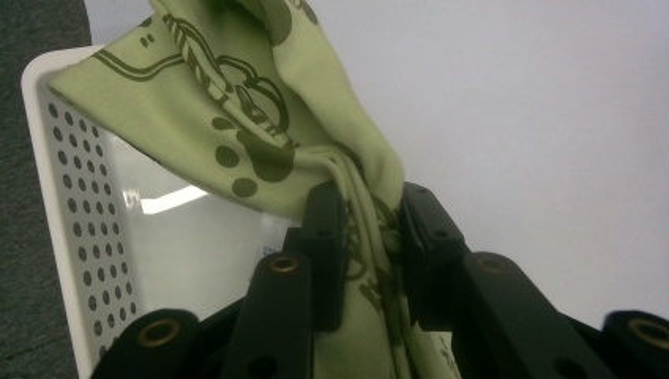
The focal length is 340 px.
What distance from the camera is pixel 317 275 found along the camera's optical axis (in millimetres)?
78

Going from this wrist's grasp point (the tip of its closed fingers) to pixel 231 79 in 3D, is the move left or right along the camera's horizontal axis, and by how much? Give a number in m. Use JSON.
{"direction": "left", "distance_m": 0.046}

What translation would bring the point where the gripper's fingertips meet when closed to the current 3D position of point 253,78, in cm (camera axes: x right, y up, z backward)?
(-3.9, 4.7, -0.9)

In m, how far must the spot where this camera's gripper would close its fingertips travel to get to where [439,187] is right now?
0.22

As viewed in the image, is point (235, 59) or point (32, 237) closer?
point (235, 59)

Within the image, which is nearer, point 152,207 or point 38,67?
point 38,67

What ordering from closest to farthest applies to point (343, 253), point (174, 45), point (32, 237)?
point (343, 253), point (174, 45), point (32, 237)

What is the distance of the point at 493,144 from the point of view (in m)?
0.34

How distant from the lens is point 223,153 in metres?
0.11

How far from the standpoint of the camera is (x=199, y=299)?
26.0cm

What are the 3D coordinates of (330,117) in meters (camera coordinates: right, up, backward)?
(-0.001, 0.021, -0.101)

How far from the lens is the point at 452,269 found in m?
0.08

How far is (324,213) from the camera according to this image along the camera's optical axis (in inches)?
3.41

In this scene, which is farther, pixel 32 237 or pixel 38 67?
pixel 32 237

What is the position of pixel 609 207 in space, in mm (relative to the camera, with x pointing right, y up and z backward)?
(297, -19, -366)

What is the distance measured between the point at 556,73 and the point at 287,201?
1.243 feet

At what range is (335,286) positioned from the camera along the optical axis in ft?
0.26

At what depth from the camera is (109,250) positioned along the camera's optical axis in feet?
0.74

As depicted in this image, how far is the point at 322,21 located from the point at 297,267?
11.35 inches

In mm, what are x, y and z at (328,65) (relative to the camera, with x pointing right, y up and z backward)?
(-2, 39, -107)

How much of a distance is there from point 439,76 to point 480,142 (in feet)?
0.25

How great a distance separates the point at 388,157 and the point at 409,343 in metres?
0.05

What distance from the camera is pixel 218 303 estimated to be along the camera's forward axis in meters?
0.26

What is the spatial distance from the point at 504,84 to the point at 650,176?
0.21m

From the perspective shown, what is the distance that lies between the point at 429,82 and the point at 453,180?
0.10 metres

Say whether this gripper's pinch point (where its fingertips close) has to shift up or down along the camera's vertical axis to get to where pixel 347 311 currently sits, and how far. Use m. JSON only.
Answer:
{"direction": "down", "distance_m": 0.023}

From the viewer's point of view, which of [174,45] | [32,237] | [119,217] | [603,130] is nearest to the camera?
[174,45]
